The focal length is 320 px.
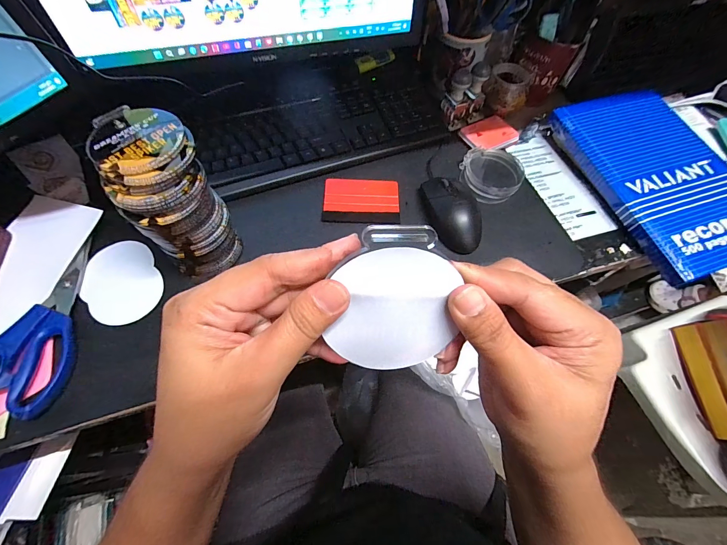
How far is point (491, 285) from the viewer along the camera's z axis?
0.155 meters

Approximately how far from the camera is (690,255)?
38.5 cm

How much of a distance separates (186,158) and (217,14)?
234 mm

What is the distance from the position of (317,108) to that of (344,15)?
11.7 cm

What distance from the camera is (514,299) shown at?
0.505ft

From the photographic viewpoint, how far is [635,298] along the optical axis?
103.9 centimetres

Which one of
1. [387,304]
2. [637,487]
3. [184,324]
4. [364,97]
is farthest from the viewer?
[637,487]

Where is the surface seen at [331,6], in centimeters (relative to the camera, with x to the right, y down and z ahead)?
(-4.1, -34.1, 41.5)

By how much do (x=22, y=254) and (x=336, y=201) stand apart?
369 millimetres

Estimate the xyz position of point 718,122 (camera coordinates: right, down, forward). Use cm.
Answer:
(59.2, -24.9, 54.1)

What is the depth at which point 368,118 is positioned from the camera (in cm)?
48.1

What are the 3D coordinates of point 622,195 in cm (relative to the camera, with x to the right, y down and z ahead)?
(34.2, -10.2, 42.9)

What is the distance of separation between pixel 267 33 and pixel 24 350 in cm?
44.2

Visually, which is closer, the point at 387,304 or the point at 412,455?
the point at 387,304

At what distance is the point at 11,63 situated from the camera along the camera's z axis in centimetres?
32.5

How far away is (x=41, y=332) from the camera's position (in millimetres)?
317

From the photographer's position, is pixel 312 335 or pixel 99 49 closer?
pixel 312 335

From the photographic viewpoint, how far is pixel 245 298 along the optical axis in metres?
0.142

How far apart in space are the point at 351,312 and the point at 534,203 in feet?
1.312

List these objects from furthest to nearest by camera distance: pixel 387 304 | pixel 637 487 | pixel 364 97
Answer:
pixel 637 487, pixel 364 97, pixel 387 304

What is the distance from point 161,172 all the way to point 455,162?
0.374 metres

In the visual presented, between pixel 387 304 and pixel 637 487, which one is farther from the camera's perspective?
pixel 637 487

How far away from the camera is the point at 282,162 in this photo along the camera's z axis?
0.435 metres
